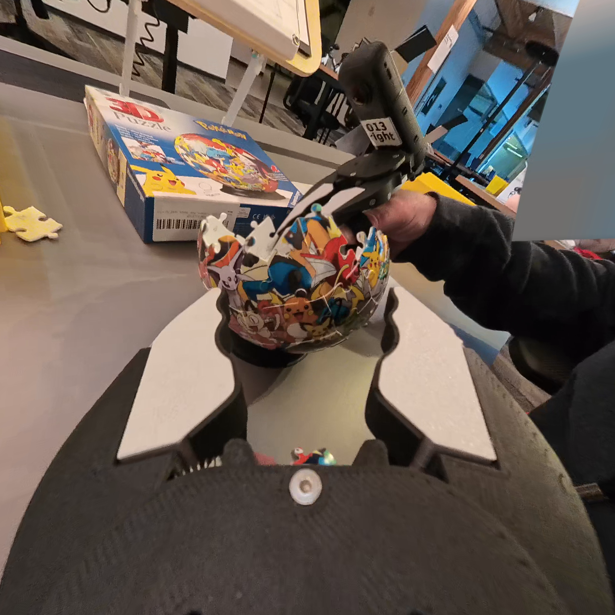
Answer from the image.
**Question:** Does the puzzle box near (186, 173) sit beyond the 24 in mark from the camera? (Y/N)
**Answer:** N

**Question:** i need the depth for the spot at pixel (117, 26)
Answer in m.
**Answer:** 3.012 m

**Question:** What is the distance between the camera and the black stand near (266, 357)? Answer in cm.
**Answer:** 19.5 cm

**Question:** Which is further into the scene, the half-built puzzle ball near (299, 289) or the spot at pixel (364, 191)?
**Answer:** the spot at pixel (364, 191)

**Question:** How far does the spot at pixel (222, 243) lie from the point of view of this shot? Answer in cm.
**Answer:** 13.6 cm

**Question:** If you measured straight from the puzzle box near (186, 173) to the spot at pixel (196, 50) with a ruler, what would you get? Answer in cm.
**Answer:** 489.2 cm

